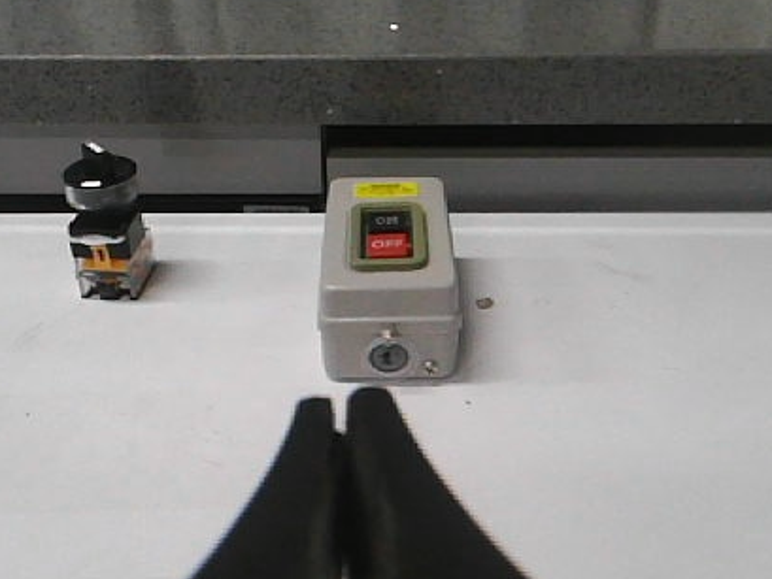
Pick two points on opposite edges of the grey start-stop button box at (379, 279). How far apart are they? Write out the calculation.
Actual span ≈ 5.4 cm
Edges: (321, 279), (455, 279)
Apparent span = 455 - 321 = 134 px
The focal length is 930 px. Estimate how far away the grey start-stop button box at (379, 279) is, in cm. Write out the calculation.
Depth = focal length × actual span / apparent span = 930 × 5.4 / 134 = 37.5 cm
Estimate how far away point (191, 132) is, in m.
0.515
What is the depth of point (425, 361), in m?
0.386
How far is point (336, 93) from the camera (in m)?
0.489
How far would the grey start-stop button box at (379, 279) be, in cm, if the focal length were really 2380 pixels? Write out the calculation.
Depth = focal length × actual span / apparent span = 2380 × 5.4 / 134 = 95.9 cm
